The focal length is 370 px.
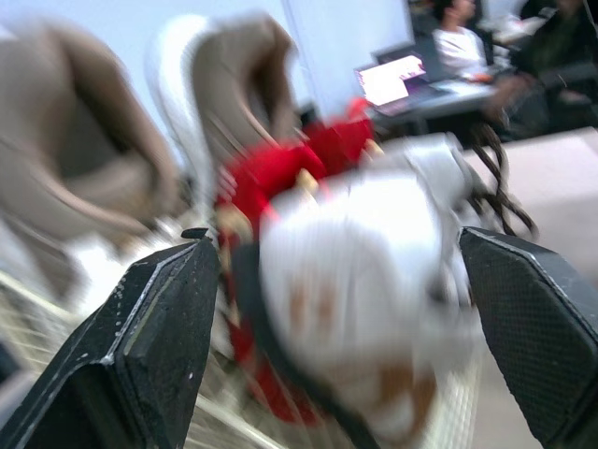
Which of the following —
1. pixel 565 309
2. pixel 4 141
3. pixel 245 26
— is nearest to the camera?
pixel 565 309

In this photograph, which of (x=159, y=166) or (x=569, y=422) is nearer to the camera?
(x=569, y=422)

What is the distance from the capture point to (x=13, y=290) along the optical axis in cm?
15.7

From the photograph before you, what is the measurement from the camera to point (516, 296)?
0.075 m

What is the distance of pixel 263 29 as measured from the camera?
253 mm

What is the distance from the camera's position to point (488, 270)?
8.7cm

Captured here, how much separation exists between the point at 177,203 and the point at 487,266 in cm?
16.5

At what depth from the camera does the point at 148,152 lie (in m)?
0.191

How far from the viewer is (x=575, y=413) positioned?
61 mm

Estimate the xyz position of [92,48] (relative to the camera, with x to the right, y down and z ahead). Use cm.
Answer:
(-9.2, -7.4, 16.0)

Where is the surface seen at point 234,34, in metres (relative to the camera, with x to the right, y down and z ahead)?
(-0.045, -0.123, 0.245)

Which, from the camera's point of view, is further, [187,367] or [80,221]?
[80,221]

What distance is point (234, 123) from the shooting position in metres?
0.246

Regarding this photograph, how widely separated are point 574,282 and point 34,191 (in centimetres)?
17.9

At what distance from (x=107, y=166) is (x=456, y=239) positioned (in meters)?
0.164

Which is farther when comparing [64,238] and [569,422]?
[64,238]

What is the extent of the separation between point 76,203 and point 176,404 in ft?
0.399

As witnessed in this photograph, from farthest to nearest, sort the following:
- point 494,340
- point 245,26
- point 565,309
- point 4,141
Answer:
1. point 245,26
2. point 4,141
3. point 494,340
4. point 565,309

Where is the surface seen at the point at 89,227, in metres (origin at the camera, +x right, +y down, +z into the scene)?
(-0.093, 0.004, 0.161)

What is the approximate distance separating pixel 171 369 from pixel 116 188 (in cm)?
13.7

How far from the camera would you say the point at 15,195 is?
0.475 feet

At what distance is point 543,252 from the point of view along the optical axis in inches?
2.97

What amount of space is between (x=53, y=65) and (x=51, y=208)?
5.9cm
